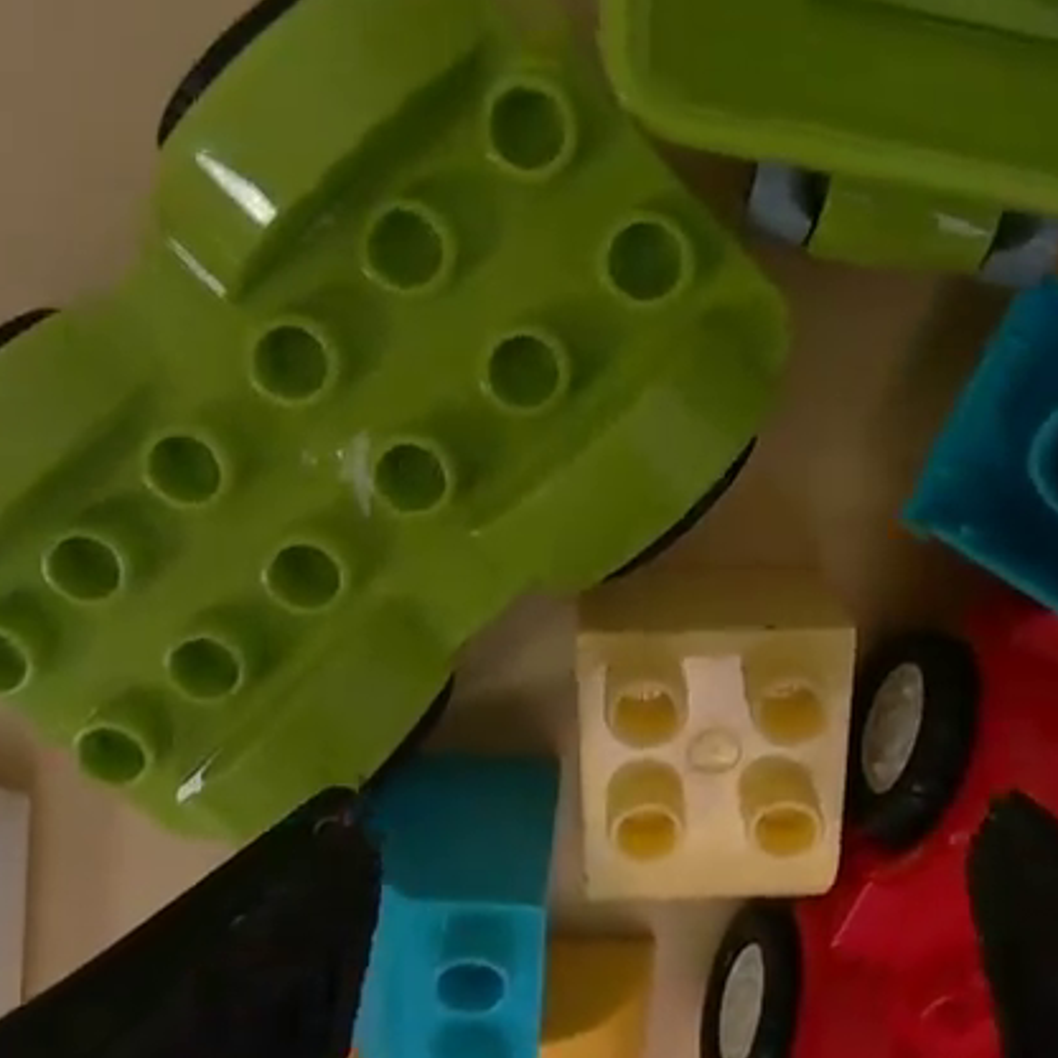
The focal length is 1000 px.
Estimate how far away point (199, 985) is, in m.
0.062
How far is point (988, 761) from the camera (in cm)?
11.4
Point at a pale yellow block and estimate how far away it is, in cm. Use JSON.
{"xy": [713, 675], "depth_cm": 11.5}
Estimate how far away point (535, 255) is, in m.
0.099
